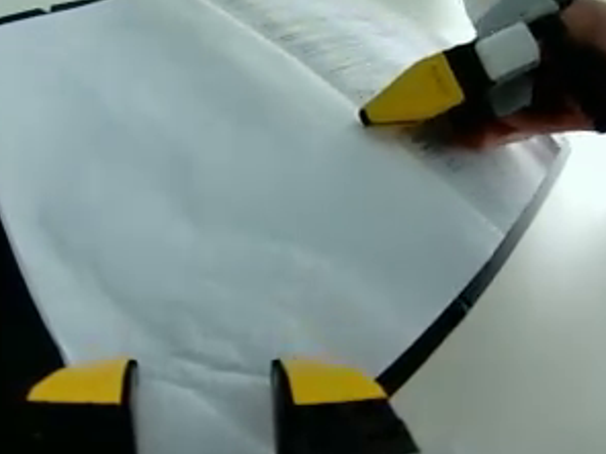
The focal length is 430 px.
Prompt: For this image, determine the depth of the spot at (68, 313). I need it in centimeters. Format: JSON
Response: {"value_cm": 12.4}

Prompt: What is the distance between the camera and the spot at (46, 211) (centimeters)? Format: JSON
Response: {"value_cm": 14.4}

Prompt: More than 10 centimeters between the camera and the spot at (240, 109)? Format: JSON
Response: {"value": true}

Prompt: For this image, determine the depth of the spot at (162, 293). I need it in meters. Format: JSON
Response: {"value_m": 0.140}

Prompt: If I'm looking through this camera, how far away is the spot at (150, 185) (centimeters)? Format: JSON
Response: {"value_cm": 16.7}

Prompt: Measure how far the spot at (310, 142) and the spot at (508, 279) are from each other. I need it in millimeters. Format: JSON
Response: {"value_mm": 122}

